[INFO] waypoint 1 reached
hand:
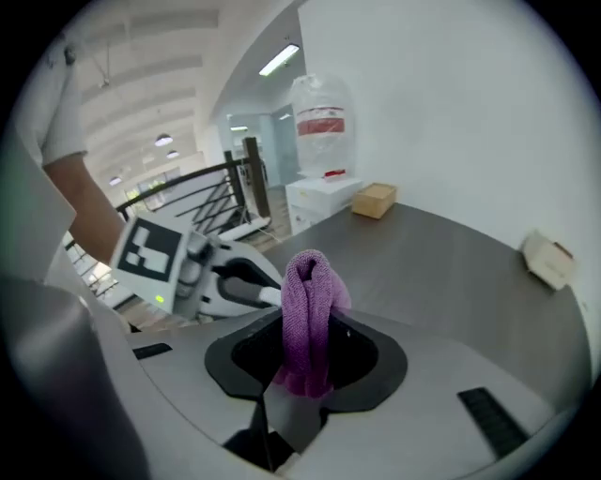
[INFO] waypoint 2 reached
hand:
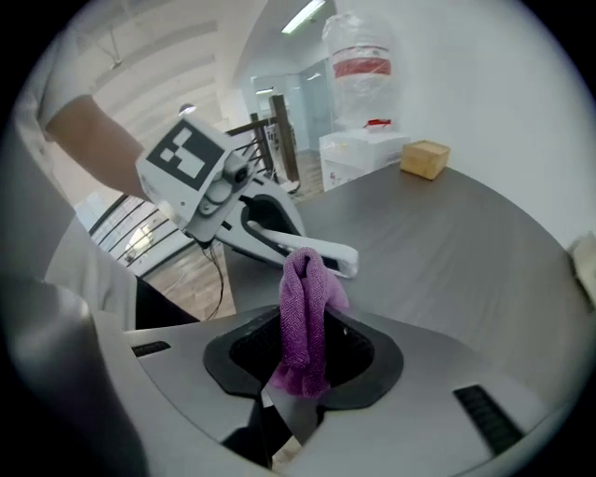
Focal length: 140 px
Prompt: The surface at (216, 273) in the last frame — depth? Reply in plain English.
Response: Along the camera's viewing axis, the surface at (216, 273) in the last frame is 1.27 m out.

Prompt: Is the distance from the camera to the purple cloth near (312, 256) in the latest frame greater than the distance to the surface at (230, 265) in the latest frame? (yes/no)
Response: No.

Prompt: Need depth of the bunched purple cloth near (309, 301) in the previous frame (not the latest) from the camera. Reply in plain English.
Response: From where the picture was taken, the bunched purple cloth near (309, 301) in the previous frame (not the latest) is about 0.09 m away.

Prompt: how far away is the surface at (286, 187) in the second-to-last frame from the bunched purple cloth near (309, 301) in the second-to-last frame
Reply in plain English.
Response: The Euclidean distance from the bunched purple cloth near (309, 301) in the second-to-last frame to the surface at (286, 187) in the second-to-last frame measures 0.68 m.

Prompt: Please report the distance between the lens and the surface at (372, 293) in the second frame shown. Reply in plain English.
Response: The z-distance from the camera to the surface at (372, 293) in the second frame shown is 0.16 m.

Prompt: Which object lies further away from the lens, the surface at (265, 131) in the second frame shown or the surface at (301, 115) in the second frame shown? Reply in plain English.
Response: Comparing the surface at (265, 131) in the second frame shown with the surface at (301, 115) in the second frame shown, the object at greater depth is the surface at (301, 115) in the second frame shown.

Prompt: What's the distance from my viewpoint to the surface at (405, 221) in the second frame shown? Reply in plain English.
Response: Relative to the camera, the surface at (405, 221) in the second frame shown sits at a depth of 0.23 m.

